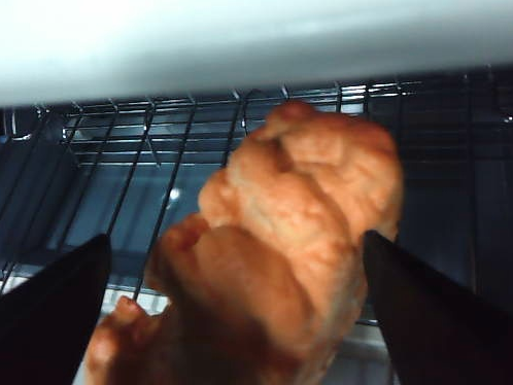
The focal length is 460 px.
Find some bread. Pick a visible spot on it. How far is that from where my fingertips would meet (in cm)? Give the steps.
Where the fingertips would meet: pixel (239, 247), depth ≈ 12.3 cm
Bread: pixel (300, 220), depth ≈ 11.0 cm
Forward = object depth − fingertip depth = 11.0 − 12.3 = -1.3 cm
Right of the fingertips ≈ 1.4 cm
Down from the fingertips ≈ -1.0 cm
Straight-line distance = √(forward² + right² + down²) = √((-1.3)² + 1.4² + (-1.0)²) = 2.2 cm
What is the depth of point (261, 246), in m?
0.113
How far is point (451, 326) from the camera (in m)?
0.081
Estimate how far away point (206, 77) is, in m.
0.088
